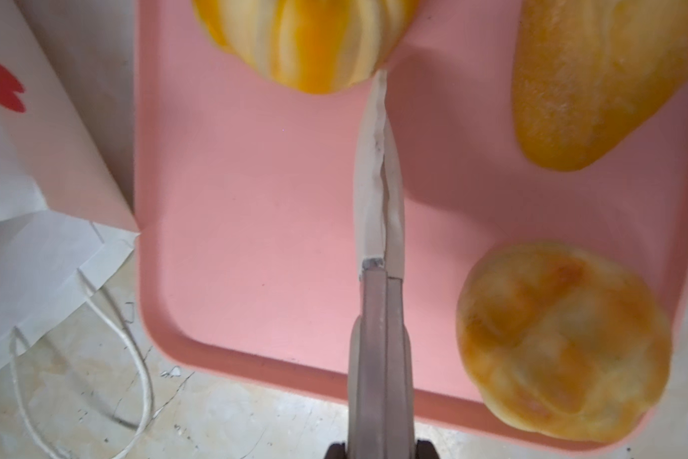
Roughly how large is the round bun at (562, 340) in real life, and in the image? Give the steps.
True span ≈ 6.7 cm
Edge pixels: (540, 433), (585, 251)
Span in pixels = sqrt((585 - 540)^2 + (433 - 251)^2) = 187 px
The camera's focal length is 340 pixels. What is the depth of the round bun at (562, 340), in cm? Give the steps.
Depth = focal length * true span / span in pixels = 340 * 6.7 / 187 = 12.2 cm
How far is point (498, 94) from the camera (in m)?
0.152
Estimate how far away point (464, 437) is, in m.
0.181
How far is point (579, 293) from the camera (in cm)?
11.9
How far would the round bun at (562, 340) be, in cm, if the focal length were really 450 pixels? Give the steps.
Depth = focal length * true span / span in pixels = 450 * 6.7 / 187 = 16.1 cm
